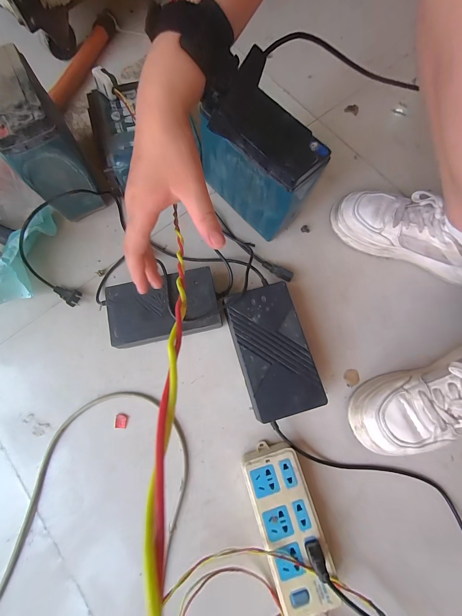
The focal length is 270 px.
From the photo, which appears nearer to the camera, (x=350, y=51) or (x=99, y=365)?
(x=99, y=365)

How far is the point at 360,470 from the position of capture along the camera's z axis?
0.413m

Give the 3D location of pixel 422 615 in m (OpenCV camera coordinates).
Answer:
(0.233, 0.377, 0.370)

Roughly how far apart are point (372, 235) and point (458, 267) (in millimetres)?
136

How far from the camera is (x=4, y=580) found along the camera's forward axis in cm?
35.5

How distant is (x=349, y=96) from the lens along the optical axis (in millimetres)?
543

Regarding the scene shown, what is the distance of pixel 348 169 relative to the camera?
0.514 meters

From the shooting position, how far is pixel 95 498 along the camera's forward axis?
37.9cm

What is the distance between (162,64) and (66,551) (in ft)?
1.869

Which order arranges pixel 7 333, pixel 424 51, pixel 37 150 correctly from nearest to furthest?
1. pixel 424 51
2. pixel 37 150
3. pixel 7 333

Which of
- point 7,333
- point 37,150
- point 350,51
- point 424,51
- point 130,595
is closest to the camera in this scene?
point 424,51

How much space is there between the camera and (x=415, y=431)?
1.223 ft

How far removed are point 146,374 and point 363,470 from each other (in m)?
0.349

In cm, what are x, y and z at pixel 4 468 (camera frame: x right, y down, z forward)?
(-33.7, 23.4, 38.6)

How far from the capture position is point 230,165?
0.381 metres

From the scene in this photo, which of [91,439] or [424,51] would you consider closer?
[424,51]

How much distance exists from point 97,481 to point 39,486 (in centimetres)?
8.6

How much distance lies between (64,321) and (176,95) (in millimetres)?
389

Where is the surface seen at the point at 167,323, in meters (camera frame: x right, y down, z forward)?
(-0.095, 0.021, 0.384)

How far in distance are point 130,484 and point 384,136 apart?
75.4cm

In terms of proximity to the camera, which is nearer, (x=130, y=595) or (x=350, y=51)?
(x=130, y=595)

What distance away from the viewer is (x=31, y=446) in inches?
15.41

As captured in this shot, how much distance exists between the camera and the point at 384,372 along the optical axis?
1.461ft
